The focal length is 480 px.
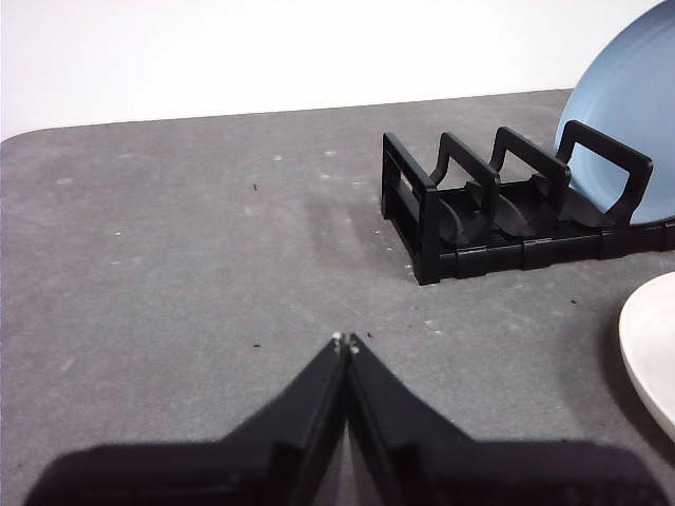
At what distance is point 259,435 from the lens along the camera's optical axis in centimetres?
8.0

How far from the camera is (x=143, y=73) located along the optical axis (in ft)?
2.26

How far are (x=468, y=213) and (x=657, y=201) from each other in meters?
0.14

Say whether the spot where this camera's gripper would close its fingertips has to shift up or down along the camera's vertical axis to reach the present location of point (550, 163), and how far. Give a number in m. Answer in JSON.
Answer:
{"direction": "up", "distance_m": 0.093}

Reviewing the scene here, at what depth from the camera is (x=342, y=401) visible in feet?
0.37

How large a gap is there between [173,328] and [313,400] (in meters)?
0.25

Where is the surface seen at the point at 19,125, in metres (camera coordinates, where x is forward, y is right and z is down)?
(0.690, -0.468, -0.184)

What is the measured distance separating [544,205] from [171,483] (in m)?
0.36

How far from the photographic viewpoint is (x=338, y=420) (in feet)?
0.35

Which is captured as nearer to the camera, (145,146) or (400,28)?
(145,146)

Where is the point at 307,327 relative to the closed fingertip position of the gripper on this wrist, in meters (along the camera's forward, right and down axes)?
(0.183, -0.025, 0.022)

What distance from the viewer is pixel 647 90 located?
1.380ft

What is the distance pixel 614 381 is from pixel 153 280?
1.035 feet

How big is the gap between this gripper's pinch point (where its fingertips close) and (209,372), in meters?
0.18

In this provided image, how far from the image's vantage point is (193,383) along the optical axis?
278 mm

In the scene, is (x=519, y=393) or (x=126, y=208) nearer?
(x=519, y=393)

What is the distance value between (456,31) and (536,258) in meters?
0.51

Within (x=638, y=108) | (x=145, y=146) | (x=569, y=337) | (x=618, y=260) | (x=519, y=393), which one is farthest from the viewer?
(x=145, y=146)

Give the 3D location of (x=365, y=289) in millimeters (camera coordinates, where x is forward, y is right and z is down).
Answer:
(350, 14, 26)

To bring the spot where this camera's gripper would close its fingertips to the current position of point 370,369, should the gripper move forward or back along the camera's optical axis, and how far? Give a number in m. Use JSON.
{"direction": "back", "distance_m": 0.026}

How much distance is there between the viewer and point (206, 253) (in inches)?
15.60

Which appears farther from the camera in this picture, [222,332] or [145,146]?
[145,146]

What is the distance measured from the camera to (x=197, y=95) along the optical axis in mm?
716

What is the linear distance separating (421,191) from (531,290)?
0.11m

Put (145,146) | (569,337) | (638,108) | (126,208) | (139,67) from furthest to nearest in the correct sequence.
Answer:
1. (139,67)
2. (145,146)
3. (126,208)
4. (638,108)
5. (569,337)

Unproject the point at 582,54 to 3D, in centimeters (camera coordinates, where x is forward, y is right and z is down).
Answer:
(78.7, 38.7, -32.7)

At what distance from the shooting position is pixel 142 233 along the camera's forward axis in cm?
42.6
